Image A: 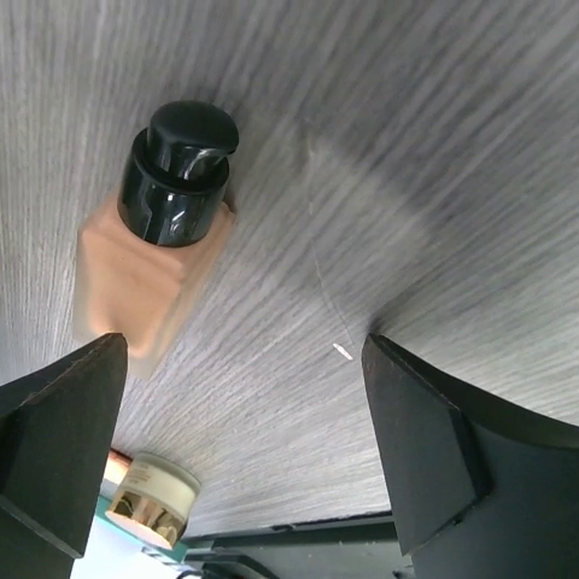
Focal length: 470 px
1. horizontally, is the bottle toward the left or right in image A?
left
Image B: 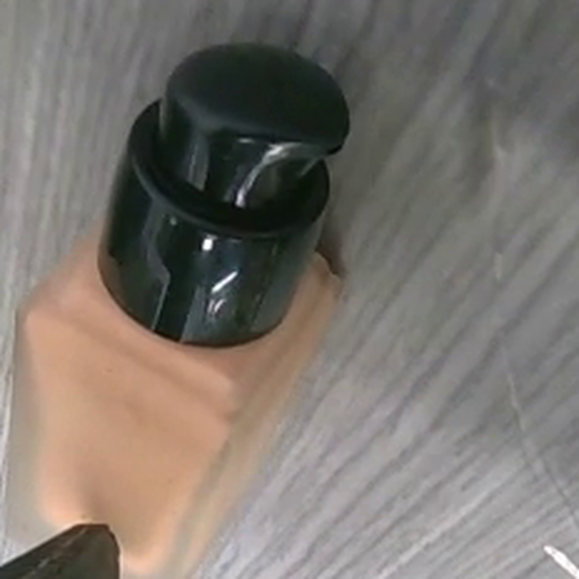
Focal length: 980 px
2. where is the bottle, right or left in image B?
left
